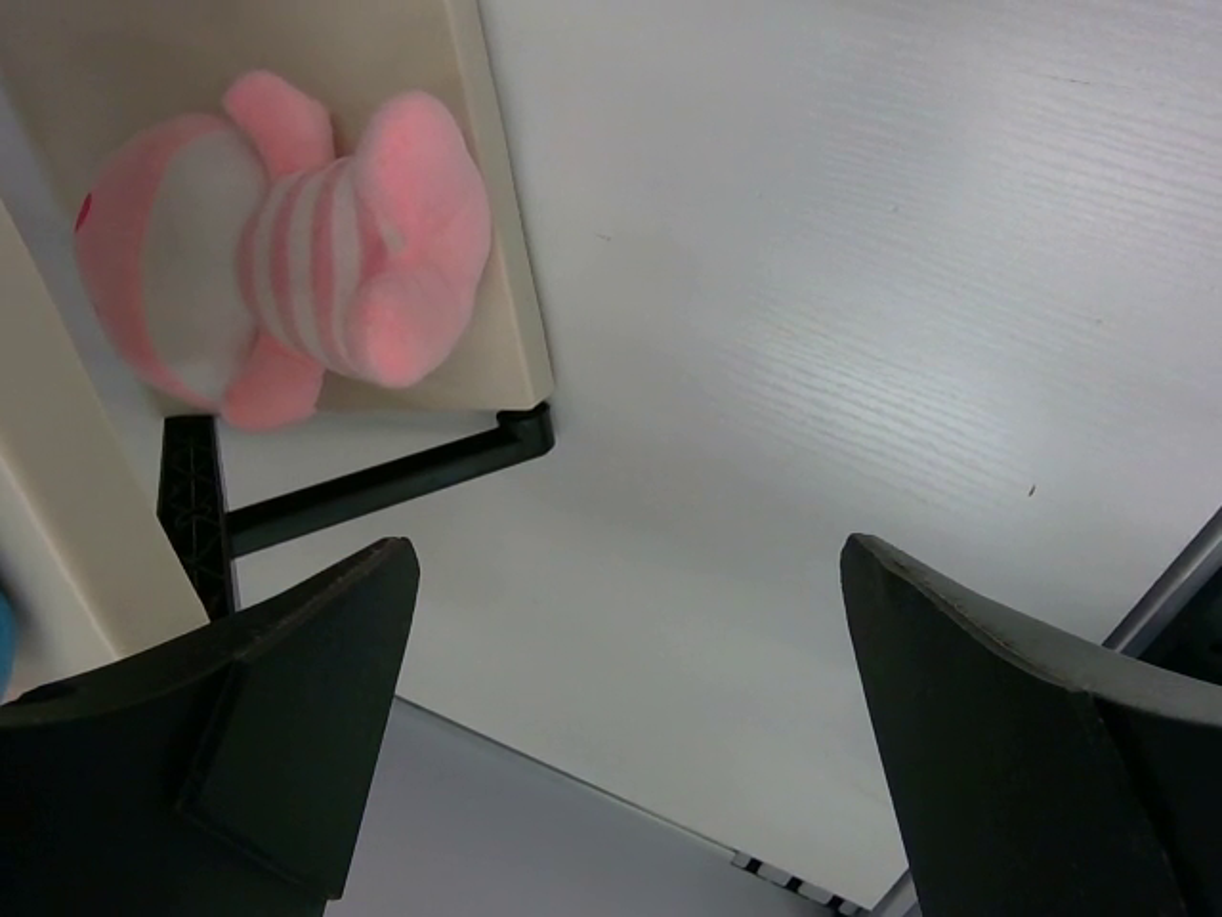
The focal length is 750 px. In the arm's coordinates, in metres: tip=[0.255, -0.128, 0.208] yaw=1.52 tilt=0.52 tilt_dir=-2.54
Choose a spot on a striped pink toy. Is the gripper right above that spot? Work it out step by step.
Striped pink toy: at (287, 268)
Where the gripper would land: (780, 309)
Gap right in the image ≈ -0.162 m
Gap up in the image ≈ 0.028 m
Image right, in the arm's axes = (cos(yaw), sin(yaw)) = (cos(1.52), sin(1.52)) = (0.051, 0.999)
Image up, in the arm's axes = (-sin(yaw), cos(yaw)) = (-0.999, 0.051)
Move = gap right × image right + gap up × image up = -0.162 × (0.051, 0.999) + 0.028 × (-0.999, 0.051) = (-0.036, -0.160) m
Target = tip + move = (0.255, -0.128) + (-0.036, -0.160) = (0.219, -0.288) m
Length of the move = √((-0.036)² + (-0.160)²) = 0.164 m
Lined up (within 0.02 m)? 0.164 ≥ 0.02, so no
